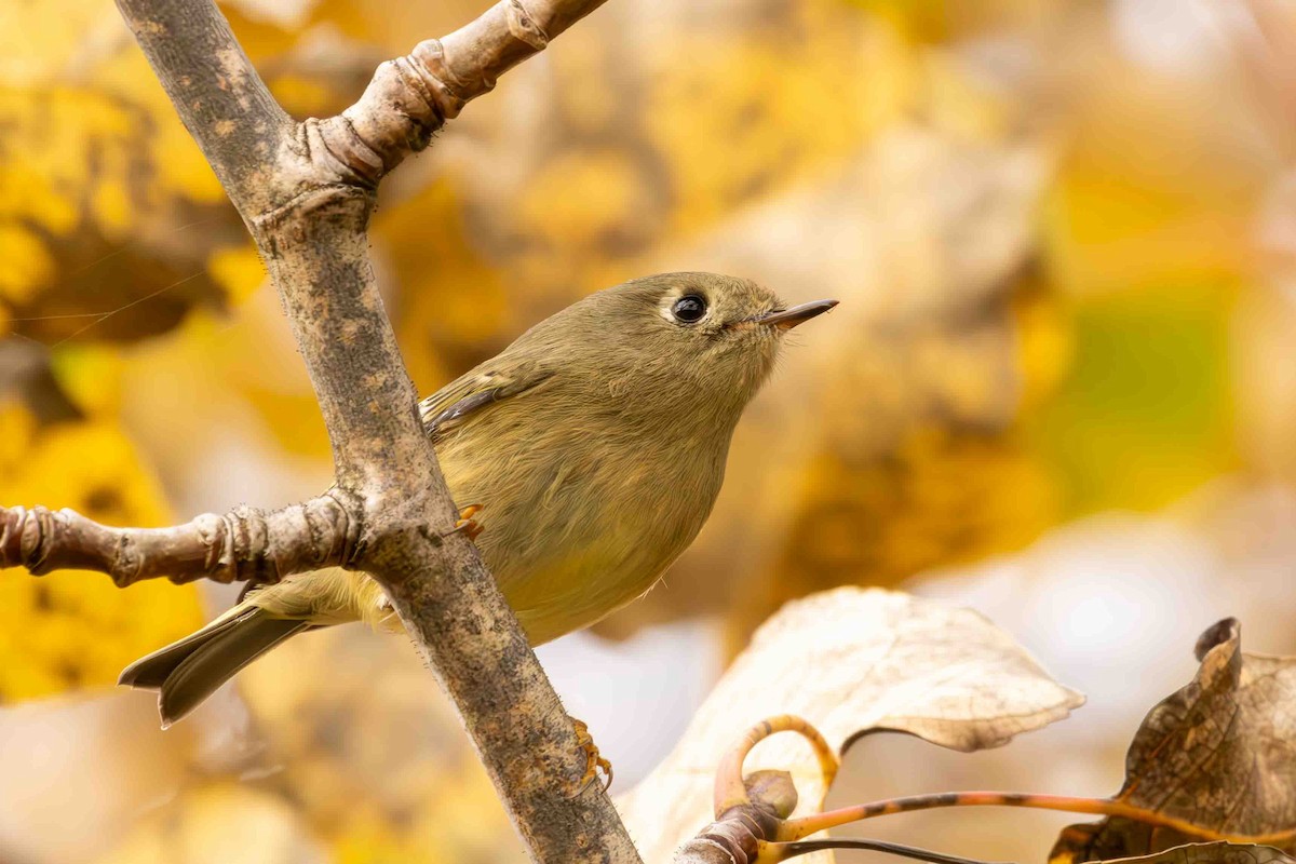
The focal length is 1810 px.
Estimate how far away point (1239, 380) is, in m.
0.291
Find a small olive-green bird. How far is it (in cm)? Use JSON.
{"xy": [551, 466], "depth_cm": 21.5}
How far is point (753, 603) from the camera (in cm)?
28.5
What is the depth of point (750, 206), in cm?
27.9
